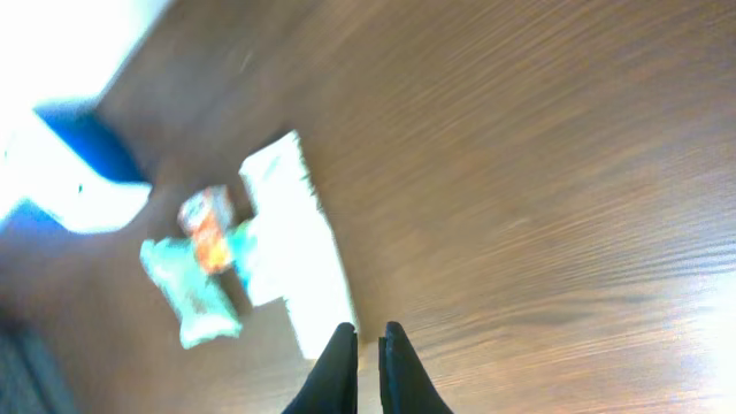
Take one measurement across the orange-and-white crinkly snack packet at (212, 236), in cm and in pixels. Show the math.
True size ~ 8.4 cm
Opposite edges: (198, 192), (224, 269)
Size in the image = sqrt((224 - 198)**2 + (269 - 192)**2) = 81 px
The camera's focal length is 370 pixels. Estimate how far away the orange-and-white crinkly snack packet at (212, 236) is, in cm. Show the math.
Distance from the camera = focal length * true size / size in the image = 370 * 8.4 / 81 = 38.4 cm
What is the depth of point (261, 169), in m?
0.362
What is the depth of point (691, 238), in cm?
23.4
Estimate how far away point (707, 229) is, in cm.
23.0
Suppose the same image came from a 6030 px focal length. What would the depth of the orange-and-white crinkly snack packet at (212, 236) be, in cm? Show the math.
Distance from the camera = focal length * true size / size in the image = 6030 * 8.4 / 81 = 625.3 cm
